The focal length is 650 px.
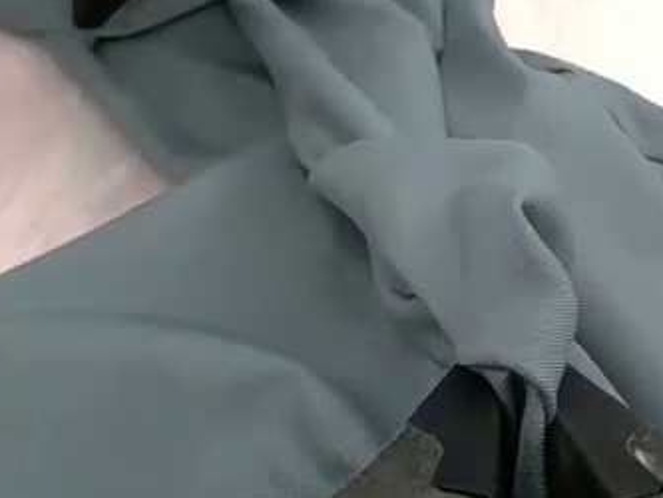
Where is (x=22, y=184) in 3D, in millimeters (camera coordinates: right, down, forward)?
(-129, -27, 303)

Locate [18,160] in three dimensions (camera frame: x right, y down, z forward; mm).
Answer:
(-134, -39, 311)

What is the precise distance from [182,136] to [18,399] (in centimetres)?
13.2

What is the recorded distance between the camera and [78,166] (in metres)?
0.309

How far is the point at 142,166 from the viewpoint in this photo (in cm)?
31.0

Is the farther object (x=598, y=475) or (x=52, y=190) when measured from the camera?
(x=52, y=190)

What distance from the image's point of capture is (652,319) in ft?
0.731

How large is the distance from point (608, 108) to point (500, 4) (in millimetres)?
130

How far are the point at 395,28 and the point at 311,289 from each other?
5.14 inches

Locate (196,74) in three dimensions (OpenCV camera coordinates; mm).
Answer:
(-61, -81, 318)

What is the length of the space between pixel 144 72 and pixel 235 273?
0.132 m

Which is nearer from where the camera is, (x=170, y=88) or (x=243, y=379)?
(x=243, y=379)

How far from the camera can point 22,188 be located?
0.301 m

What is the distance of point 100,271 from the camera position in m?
0.251

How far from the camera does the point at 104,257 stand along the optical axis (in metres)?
0.254

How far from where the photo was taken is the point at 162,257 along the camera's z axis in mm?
252

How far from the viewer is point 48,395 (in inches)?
8.88

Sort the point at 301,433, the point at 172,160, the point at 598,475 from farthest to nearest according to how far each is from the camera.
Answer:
1. the point at 172,160
2. the point at 301,433
3. the point at 598,475

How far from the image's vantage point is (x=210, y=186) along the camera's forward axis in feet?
0.882

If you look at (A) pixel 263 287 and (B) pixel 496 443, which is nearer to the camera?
(B) pixel 496 443

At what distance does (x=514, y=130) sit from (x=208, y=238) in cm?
13.7

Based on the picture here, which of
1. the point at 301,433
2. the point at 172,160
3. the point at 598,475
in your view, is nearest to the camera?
the point at 598,475

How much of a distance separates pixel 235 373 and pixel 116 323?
0.046 m
